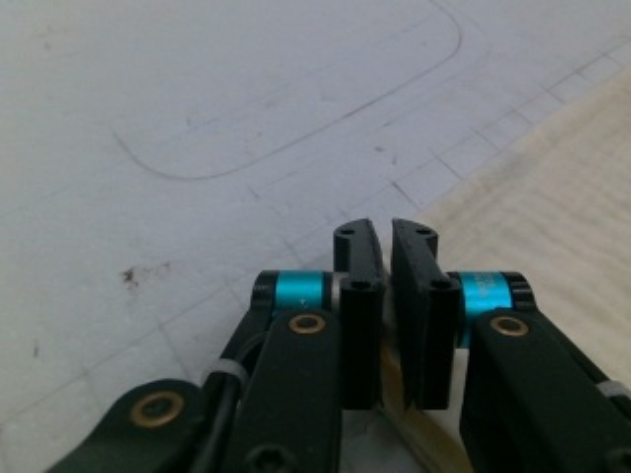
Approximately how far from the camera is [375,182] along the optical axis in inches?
5.39

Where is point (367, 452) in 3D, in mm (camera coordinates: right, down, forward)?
(12, 47, 93)

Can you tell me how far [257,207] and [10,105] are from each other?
0.324 feet

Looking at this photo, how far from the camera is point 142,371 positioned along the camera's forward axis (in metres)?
0.11

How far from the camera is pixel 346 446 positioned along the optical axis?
0.10m

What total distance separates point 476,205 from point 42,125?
5.79 inches

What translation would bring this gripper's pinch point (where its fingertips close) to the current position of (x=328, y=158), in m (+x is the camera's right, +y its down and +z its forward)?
(-0.012, -0.033, 0.029)

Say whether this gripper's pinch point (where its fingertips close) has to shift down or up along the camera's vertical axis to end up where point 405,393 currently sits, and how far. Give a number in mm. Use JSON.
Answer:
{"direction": "down", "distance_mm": 24}

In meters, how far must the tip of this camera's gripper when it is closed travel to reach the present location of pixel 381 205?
0.03

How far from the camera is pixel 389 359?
89 mm

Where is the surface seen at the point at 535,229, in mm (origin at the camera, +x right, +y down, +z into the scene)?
(68, -2, 127)

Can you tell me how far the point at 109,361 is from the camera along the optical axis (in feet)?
0.36

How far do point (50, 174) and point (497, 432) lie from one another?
0.14 m

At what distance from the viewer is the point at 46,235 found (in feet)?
0.42

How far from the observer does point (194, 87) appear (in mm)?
159

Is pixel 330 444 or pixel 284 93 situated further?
pixel 284 93

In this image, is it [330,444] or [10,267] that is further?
[10,267]

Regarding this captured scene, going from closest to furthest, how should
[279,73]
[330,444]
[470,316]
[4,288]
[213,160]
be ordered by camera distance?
[330,444], [470,316], [4,288], [213,160], [279,73]

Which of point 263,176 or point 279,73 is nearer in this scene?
point 263,176

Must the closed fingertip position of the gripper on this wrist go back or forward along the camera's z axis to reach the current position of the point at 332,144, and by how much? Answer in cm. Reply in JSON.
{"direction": "forward", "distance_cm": 3.2}

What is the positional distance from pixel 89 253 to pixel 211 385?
0.261 ft

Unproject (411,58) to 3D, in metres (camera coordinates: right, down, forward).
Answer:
(0.038, -0.071, 0.169)

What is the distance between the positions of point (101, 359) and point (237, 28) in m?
0.14

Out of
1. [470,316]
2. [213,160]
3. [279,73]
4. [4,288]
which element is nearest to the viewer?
[470,316]

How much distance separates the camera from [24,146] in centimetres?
14.5

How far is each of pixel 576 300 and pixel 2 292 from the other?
0.16 m

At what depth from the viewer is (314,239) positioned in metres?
0.13
